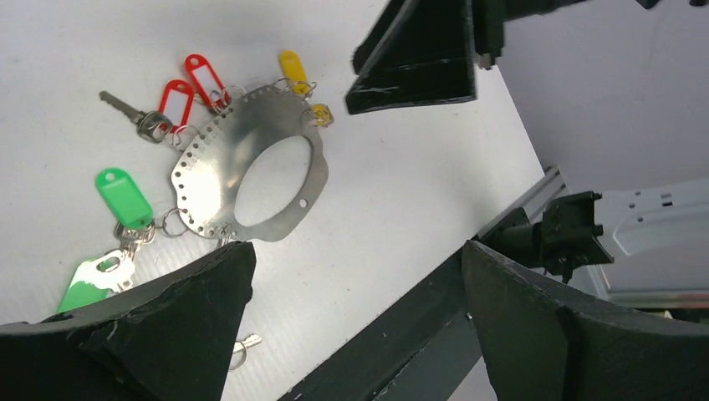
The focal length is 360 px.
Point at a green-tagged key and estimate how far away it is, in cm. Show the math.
Position in the image: (116, 187)
Endpoints: (105, 170), (143, 227)
Size in the image = √((143 − 105)² + (227 − 170)²) = 69 px
Actual size ≈ 4.9 cm
Distance from the camera = focal length × actual size ÷ size in the image = 360 × 4.9 ÷ 69 = 25.6 cm
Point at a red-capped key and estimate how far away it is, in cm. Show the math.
Position in the image: (207, 83)
Endpoints: (189, 56), (222, 107)
Size in the image = √((222 − 189)² + (107 − 56)²) = 61 px
Actual size ≈ 5.3 cm
Distance from the camera = focal length × actual size ÷ size in the image = 360 × 5.3 ÷ 61 = 31.3 cm
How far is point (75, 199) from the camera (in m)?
0.248
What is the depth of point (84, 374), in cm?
6.0
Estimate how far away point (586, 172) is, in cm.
69.6
